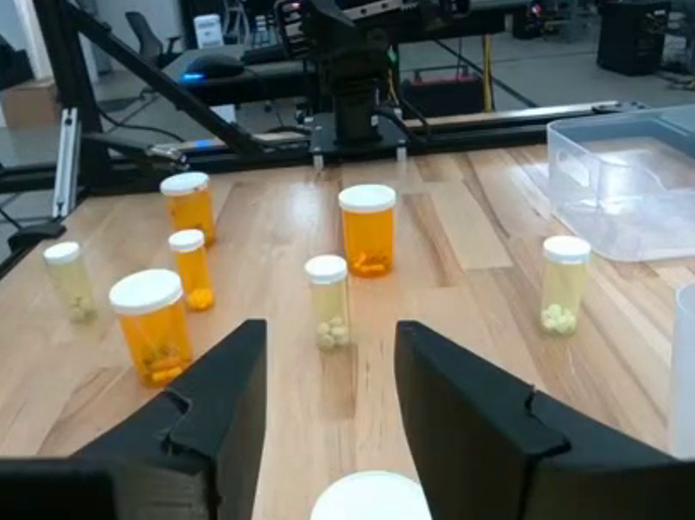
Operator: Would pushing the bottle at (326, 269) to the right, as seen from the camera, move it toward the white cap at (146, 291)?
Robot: No
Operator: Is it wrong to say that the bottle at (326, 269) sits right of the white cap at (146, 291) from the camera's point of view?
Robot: No
